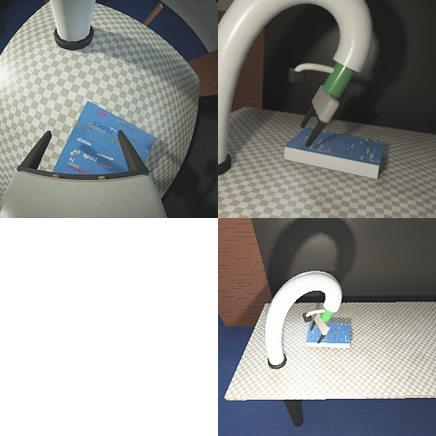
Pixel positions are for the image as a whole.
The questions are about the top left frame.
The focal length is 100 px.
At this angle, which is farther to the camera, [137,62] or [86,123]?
[137,62]

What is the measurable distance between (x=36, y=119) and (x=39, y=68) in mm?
106

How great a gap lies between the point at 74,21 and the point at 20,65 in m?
0.152

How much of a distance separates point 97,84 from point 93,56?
0.063 m

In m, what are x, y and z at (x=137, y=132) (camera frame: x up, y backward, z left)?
(-0.042, -0.182, -0.052)

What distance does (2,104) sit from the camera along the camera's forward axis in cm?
13.5

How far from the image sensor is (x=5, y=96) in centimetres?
13.8

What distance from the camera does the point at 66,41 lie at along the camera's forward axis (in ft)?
0.537

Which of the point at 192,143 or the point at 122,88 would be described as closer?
the point at 122,88

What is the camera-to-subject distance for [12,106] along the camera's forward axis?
0.145 metres

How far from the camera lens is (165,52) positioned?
0.884ft

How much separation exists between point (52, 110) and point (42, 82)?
0.062 m

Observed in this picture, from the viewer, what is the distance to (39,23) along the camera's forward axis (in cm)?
15.9

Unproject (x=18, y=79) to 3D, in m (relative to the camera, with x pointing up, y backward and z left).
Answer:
(0.065, -0.150, 0.186)

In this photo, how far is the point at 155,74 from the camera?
0.807 feet

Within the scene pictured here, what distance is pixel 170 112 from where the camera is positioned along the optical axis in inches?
10.14
